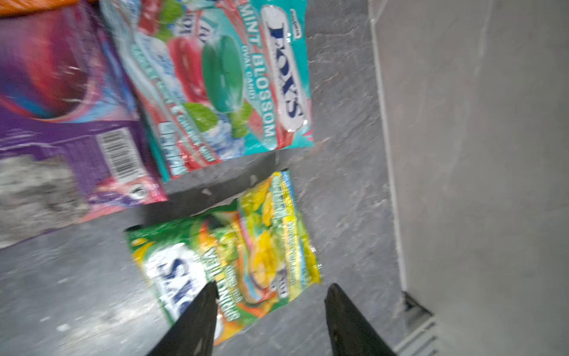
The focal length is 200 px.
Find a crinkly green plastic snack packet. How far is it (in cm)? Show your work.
Pixel: (216, 61)
Opposite edges: (136, 90), (308, 81)
Apparent size = √((308 − 136)² + (90 − 81)²) = 172 px
True size ≈ 14.0 cm
Depth = focal length × true size / apparent size = 200 × 14.0 / 172 = 16.3 cm
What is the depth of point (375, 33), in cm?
24.5
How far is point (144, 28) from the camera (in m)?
0.135
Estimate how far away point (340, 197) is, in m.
0.250
